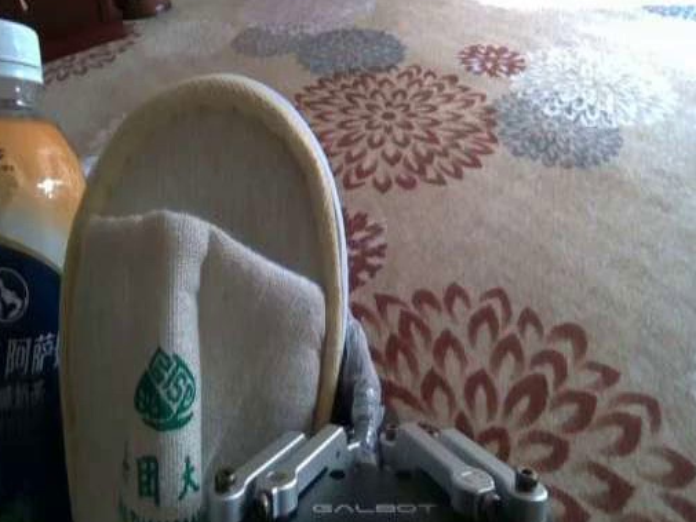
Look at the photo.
Prompt: dist the surface at (649, 298) to the surface at (97, 15)? Report lengths in millimeters. Reply in plain English.
Response: Between the surface at (649, 298) and the surface at (97, 15), the distance is 1793 mm.

Prompt: Which one is closer to the lens, the surface at (97, 15) or the surface at (363, 190), in this image? Reply in plain English.
Response: Of the surface at (363, 190) and the surface at (97, 15), the one nearer the lens is the surface at (363, 190).

Prompt: Range to the surface at (534, 243)? Report lengths in millimeters. Reply in plain English.
Response: The picture puts the surface at (534, 243) at a depth of 852 mm.

